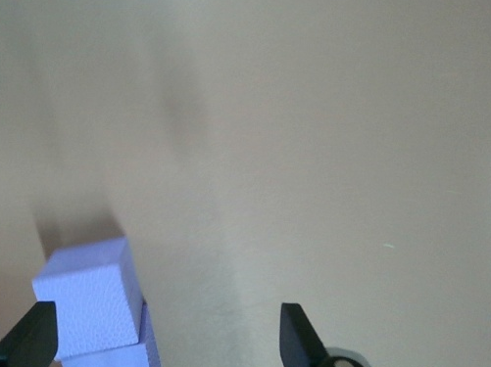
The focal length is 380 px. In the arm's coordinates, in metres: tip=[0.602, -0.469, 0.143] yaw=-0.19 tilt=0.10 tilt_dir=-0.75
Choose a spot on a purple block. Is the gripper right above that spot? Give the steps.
Purple block: pixel (89, 279)
Where the gripper would land: (164, 232)
Gap right in the image ≈ -0.048 m
Gap up in the image ≈ -0.009 m
Image right, in the arm's axes = (cos(yaw), sin(yaw)) = (cos(-0.19), sin(-0.19)) = (0.982, -0.189)
Image up, in the arm's axes = (-sin(yaw), cos(yaw)) = (0.189, 0.982)
Move = gap right * image right + gap up * image up = -0.048 * (0.982, -0.189) + (-0.009) * (0.189, 0.982) = (-0.049, 0.000) m
New position = tip + move = (0.602, -0.469) + (-0.049, 0.000) = (0.553, -0.469) m
Distance to move = sqrt((-0.049)^2 + 0.000^2) = 0.049 m
Lined up (within 0.02 m)? 0.049 >= 0.02, so no
